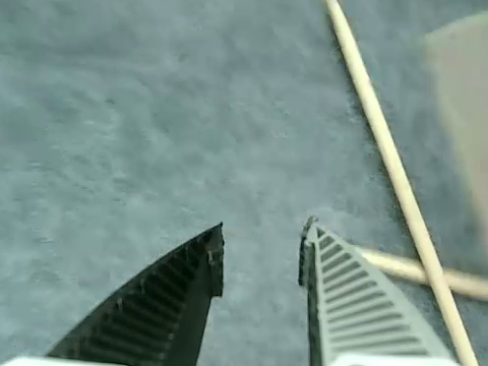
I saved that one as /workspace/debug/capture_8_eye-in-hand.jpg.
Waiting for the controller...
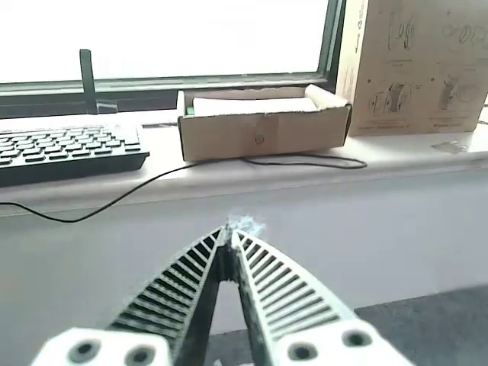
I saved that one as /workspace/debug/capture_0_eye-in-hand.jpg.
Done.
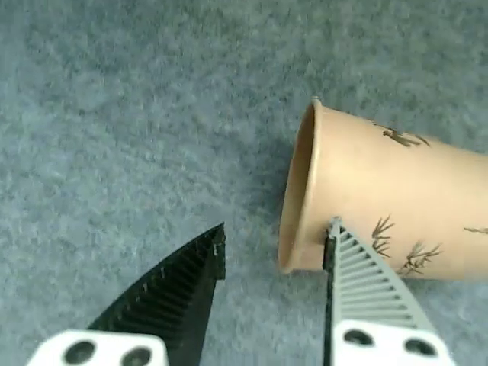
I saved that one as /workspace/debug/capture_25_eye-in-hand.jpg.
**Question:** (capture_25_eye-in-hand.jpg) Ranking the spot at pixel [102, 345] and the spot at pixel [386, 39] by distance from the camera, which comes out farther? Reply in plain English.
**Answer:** That would be the spot at pixel [386, 39].

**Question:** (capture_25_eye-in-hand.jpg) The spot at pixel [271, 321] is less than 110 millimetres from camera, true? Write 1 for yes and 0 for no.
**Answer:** 0

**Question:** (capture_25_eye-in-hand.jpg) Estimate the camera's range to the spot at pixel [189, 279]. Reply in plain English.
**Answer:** Its depth is about 103 millimetres.

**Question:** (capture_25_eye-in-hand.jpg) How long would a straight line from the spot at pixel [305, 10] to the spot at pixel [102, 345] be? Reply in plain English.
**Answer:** ~178 millimetres

